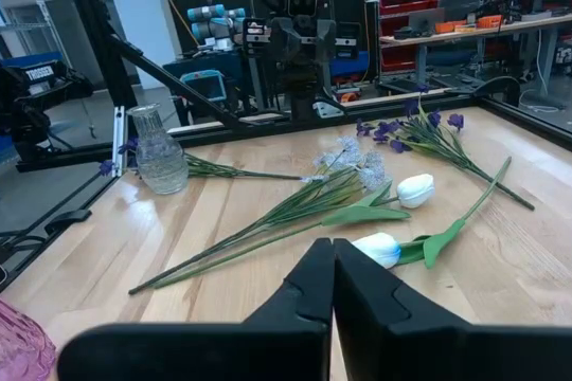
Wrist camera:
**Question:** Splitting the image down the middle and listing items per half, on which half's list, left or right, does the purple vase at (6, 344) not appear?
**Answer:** right

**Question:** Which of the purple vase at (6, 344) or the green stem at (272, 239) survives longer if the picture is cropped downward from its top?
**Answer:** the purple vase

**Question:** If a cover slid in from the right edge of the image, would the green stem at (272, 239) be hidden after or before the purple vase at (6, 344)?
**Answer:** before

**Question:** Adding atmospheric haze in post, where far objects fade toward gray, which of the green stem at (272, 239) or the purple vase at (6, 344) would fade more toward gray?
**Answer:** the green stem

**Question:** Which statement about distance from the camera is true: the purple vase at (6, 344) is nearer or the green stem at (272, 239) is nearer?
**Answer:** the purple vase is nearer

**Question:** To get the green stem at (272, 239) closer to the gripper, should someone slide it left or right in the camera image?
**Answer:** right

